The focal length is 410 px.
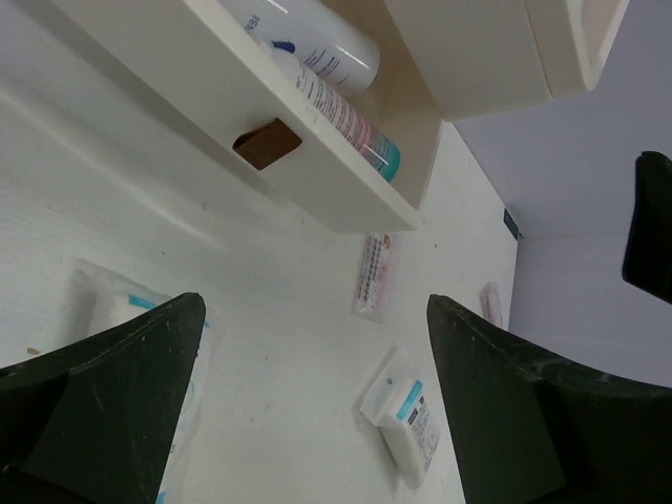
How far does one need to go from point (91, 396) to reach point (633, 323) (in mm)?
1009

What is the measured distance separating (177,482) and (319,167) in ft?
0.858

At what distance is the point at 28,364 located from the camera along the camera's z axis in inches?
3.25

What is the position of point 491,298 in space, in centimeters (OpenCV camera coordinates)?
(31.7, 8.2, 79.5)

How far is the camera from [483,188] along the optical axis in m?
0.801

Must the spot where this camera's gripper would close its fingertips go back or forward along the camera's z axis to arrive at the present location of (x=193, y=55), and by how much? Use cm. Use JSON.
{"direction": "forward", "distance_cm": 4.6}

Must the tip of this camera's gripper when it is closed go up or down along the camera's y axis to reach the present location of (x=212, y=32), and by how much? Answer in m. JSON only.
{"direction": "up", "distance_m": 0.114}

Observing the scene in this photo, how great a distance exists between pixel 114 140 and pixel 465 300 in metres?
0.615

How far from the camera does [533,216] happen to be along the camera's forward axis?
922 millimetres

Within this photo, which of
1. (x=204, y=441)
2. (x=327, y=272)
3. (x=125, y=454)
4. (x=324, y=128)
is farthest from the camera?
(x=327, y=272)

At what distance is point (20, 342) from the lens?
9.53 inches

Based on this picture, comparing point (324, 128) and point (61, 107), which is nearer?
point (324, 128)

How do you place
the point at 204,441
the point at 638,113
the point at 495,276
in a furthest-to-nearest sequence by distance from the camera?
1. the point at 495,276
2. the point at 638,113
3. the point at 204,441

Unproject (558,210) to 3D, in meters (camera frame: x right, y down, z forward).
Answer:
(0.490, -0.097, 0.871)

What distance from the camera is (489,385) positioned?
9.2 cm

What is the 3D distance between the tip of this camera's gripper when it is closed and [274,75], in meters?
0.119

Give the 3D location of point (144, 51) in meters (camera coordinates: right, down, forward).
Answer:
(-0.093, -0.103, 0.206)

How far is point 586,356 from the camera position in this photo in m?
0.856

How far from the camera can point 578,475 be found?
64mm

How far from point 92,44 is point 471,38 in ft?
0.815

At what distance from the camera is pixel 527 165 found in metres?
0.757

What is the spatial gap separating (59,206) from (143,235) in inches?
2.22

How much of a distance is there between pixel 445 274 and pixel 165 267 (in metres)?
0.477

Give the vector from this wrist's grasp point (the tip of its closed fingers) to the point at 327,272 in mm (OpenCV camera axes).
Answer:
(4, 1, 301)

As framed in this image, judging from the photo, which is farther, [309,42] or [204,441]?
[204,441]

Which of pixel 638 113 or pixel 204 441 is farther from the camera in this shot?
pixel 638 113

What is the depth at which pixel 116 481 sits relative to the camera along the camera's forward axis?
0.297 ft
